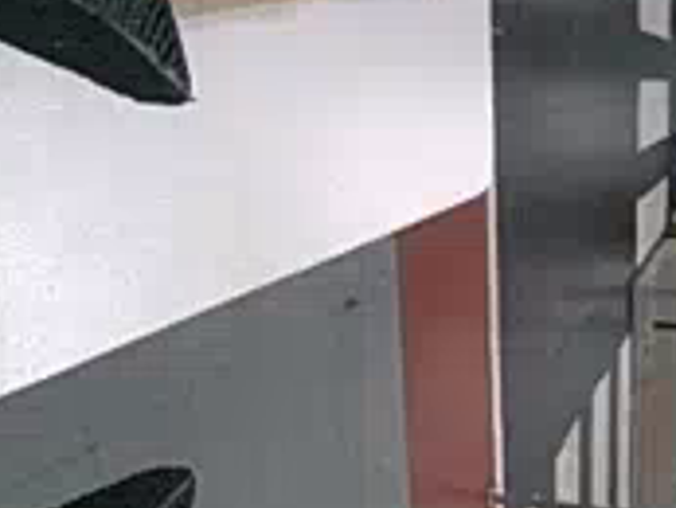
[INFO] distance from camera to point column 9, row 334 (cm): 30
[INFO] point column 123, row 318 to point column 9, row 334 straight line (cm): 5
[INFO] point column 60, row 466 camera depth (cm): 139
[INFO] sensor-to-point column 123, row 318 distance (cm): 34
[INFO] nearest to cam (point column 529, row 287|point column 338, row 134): point column 338, row 134
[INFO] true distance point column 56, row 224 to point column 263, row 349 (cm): 156
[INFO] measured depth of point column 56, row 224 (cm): 31
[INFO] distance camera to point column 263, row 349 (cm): 186
